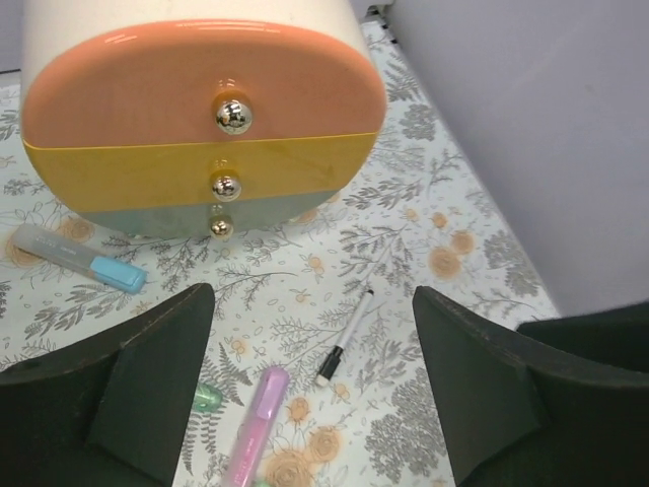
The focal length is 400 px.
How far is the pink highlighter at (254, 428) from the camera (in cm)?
34.3
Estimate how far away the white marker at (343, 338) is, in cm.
41.1
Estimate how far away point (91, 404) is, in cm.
7.2
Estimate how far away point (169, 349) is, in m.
0.110
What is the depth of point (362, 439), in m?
0.376
